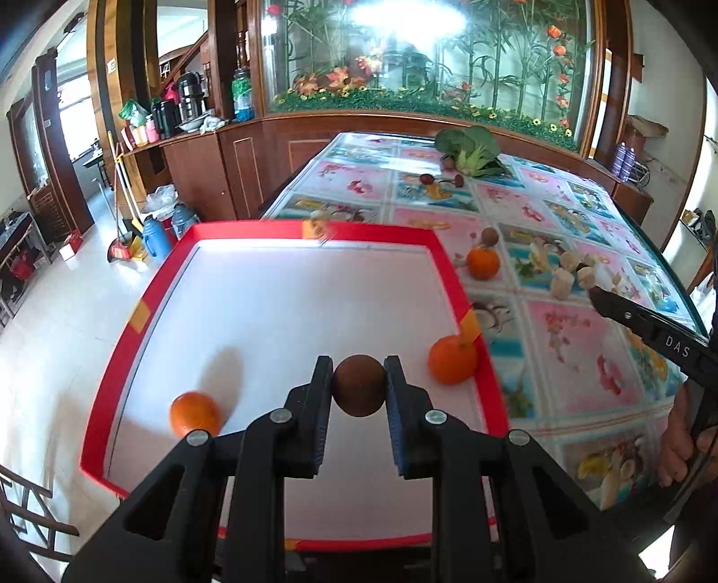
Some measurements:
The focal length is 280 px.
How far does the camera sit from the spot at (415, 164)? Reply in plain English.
About 48.9 cm.
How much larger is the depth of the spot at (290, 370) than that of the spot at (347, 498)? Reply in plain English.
Depth difference is 5.6 cm.
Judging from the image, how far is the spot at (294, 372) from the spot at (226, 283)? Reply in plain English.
11.2 cm
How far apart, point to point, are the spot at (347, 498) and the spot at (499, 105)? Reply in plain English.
They're about 156.8 cm apart.
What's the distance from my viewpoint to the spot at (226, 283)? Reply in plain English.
23.0 cm.
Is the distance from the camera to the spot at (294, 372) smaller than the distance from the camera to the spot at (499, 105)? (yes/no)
Yes
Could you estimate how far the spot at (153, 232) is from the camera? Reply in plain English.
Roughly 120.0 cm.
